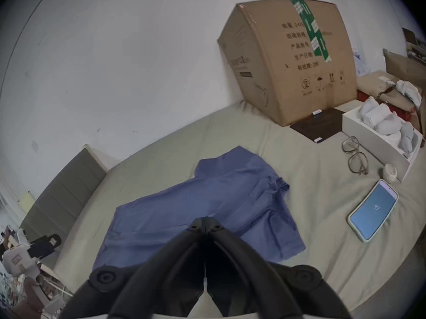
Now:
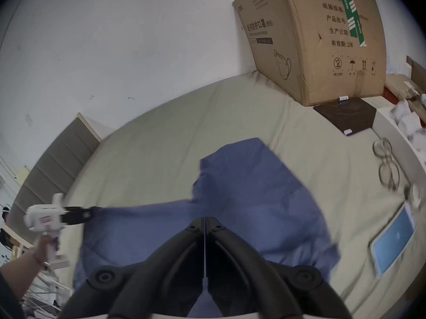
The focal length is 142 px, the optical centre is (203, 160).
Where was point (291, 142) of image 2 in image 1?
[270, 156]
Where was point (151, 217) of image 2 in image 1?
[165, 225]
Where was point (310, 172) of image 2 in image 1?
[285, 175]
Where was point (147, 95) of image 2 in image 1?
[149, 128]
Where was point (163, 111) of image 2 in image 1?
[166, 142]
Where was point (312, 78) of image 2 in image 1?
[285, 102]
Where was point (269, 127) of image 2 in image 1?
[253, 147]
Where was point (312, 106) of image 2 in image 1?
[289, 125]
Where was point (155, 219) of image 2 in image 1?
[169, 226]
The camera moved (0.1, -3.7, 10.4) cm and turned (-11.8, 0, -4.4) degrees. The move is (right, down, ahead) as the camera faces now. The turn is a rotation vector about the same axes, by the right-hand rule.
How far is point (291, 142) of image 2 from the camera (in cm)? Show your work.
In image 1: (270, 156)
Lens distortion: too large to triangulate
Depth ≈ 30.1 cm
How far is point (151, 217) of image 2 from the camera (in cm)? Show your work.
In image 1: (165, 225)
Lens distortion: too large to triangulate
Depth ≈ 31.1 cm
